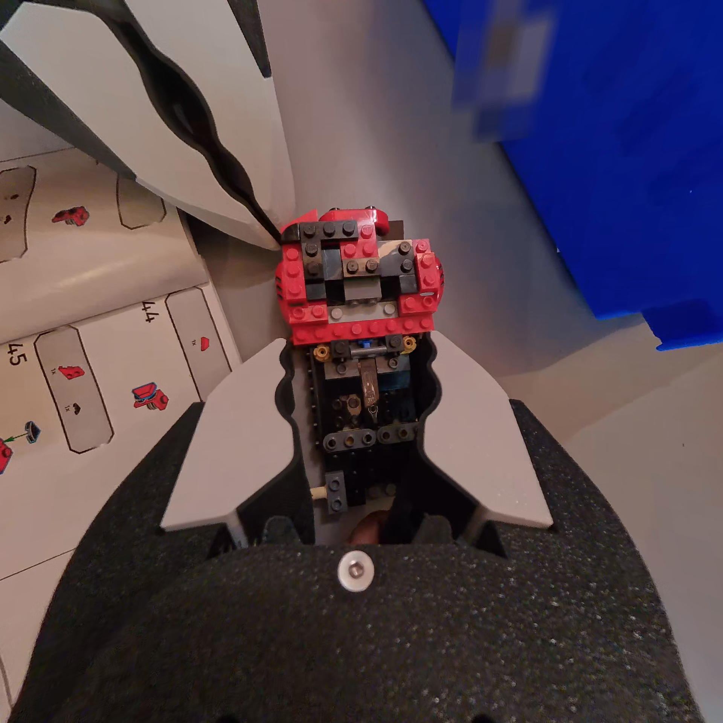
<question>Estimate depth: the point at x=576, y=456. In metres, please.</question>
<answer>0.155</answer>
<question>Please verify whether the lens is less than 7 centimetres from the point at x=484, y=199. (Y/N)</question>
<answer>N</answer>
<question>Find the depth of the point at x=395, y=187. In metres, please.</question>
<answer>0.162</answer>
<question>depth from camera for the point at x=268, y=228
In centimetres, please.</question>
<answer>13.2</answer>
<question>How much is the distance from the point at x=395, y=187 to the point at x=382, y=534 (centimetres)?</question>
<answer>17.2</answer>
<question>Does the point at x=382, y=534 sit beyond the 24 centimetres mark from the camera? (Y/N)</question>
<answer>N</answer>
